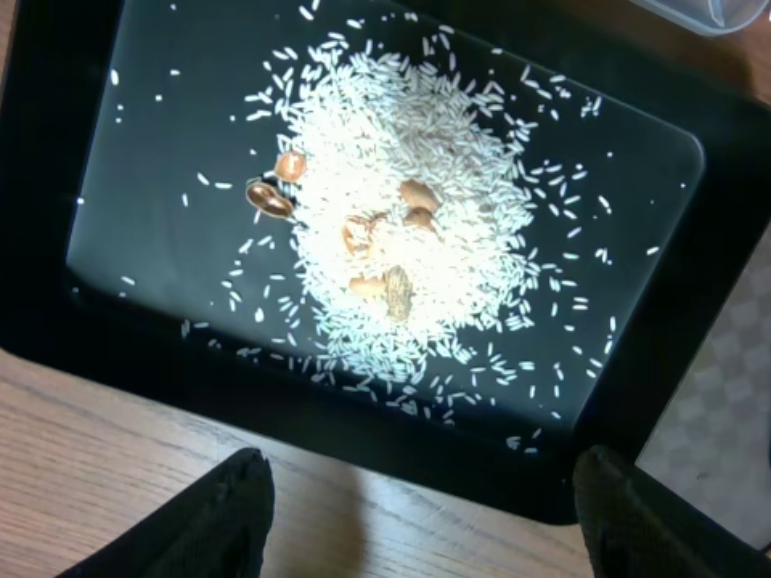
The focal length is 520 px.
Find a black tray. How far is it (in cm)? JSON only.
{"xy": [681, 150], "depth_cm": 22.4}
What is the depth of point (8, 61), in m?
0.172
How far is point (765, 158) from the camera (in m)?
0.197
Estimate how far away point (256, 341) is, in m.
0.239
